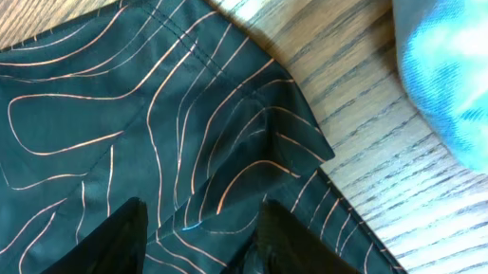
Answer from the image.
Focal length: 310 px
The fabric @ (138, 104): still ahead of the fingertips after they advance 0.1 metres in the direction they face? No
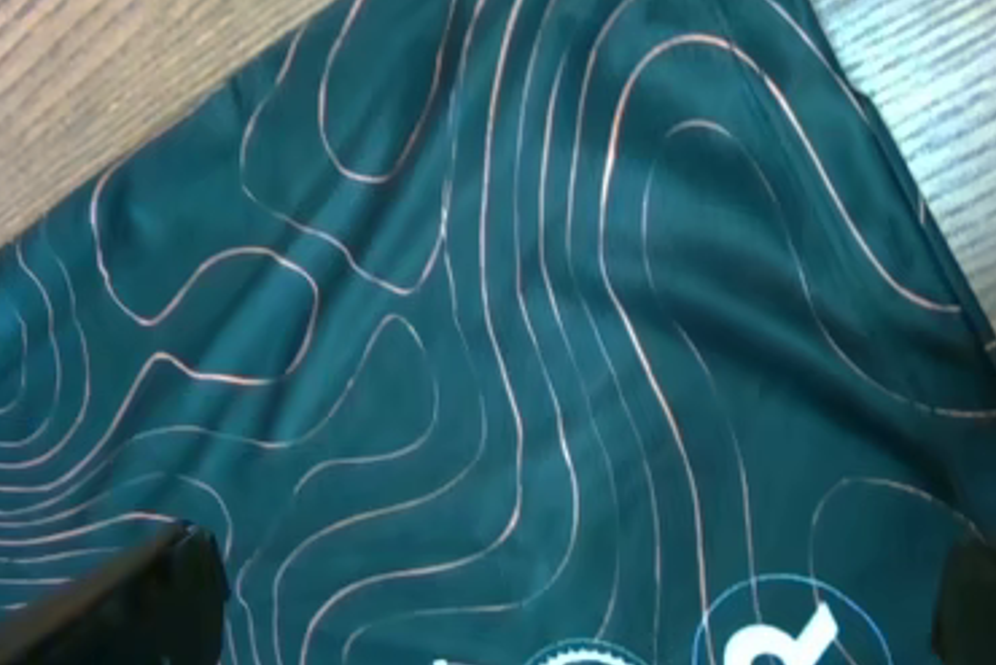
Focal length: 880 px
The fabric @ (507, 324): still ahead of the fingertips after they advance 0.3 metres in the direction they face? No
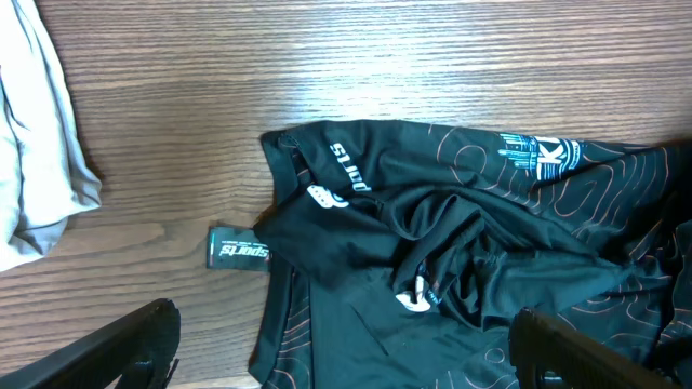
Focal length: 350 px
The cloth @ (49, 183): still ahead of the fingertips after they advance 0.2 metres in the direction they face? No
